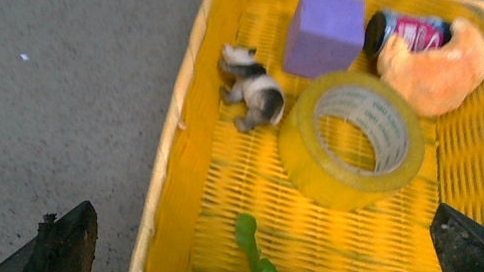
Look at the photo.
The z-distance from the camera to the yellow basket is 329 mm.
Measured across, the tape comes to 118 mm.
